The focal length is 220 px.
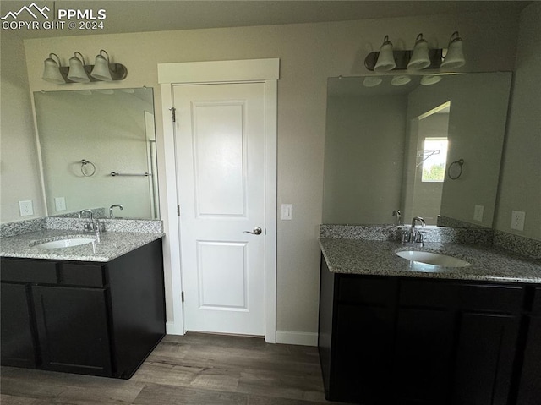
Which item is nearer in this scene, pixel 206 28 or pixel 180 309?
pixel 206 28

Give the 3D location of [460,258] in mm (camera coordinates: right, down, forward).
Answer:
(1210, 356, 1431)

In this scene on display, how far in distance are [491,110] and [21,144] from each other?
11.9 ft

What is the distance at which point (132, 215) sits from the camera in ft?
6.46

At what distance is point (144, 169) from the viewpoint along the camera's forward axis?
1896 mm

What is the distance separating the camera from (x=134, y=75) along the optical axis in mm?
1790

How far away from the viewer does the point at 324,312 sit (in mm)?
1653

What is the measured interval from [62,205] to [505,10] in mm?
3690

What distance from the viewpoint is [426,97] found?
164 centimetres

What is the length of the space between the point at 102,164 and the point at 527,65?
3221 mm

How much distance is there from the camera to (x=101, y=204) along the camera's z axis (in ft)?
6.55

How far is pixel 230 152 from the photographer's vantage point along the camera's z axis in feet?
5.96

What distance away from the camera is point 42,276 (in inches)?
56.1

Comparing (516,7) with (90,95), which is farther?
(90,95)

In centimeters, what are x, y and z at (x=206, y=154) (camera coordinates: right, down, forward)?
(-52, -39, 183)

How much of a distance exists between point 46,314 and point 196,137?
61.8 inches

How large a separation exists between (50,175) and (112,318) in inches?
57.3

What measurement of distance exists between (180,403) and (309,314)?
107 cm

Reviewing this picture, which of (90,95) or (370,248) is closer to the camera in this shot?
(370,248)

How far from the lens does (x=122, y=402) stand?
1413 millimetres

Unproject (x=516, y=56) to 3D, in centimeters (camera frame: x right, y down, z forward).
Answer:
(167, -100, 153)
